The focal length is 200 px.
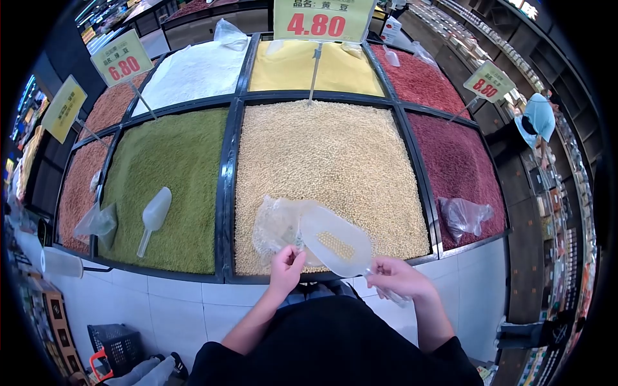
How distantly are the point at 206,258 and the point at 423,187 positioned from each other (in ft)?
2.904

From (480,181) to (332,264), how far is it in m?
0.953

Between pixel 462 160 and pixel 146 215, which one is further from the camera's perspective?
pixel 462 160

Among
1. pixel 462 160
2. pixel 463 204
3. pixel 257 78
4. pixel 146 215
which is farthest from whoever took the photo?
pixel 257 78

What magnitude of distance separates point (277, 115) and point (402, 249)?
0.745 meters

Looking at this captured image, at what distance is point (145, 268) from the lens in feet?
1.809

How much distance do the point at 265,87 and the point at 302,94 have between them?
199 millimetres

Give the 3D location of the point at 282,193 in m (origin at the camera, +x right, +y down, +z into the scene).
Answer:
(-0.088, -0.023, 0.682)

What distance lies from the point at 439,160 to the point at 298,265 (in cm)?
83.5

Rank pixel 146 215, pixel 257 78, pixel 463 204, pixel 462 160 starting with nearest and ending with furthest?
pixel 146 215
pixel 463 204
pixel 462 160
pixel 257 78

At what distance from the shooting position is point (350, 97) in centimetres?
85.3

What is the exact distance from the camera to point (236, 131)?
28.80 inches

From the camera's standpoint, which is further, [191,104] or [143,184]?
[191,104]

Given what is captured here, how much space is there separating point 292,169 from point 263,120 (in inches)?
11.55

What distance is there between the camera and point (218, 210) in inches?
24.84

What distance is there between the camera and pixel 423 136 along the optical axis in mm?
832

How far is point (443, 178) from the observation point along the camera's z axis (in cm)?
78.0

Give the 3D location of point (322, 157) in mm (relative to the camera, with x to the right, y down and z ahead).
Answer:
(48, -147, 660)

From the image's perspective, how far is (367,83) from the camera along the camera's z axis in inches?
36.38

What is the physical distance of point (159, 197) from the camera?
573 millimetres

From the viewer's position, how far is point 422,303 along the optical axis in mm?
320

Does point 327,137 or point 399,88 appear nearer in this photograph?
point 327,137

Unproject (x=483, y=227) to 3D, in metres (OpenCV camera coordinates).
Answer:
(0.906, 0.142, 0.715)
